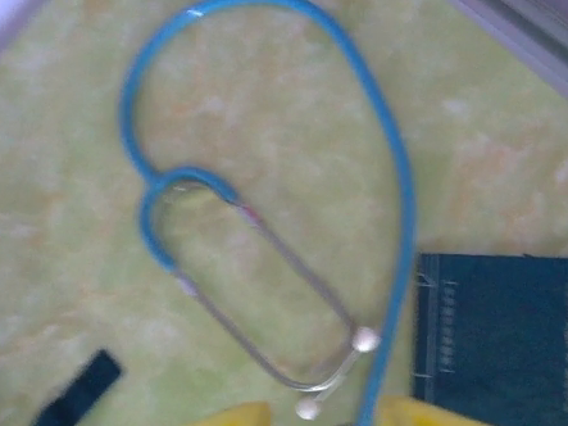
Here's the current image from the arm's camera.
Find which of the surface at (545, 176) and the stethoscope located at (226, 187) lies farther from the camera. The stethoscope located at (226, 187) is further.
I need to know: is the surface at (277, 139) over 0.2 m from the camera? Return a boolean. True
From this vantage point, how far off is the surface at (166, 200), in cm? Depth: 34.8 cm.
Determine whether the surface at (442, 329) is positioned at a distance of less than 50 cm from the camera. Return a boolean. True
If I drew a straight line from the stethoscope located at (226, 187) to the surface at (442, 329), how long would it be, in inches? Somewhere around 6.3 in.
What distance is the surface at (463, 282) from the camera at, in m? 0.264 m or so.
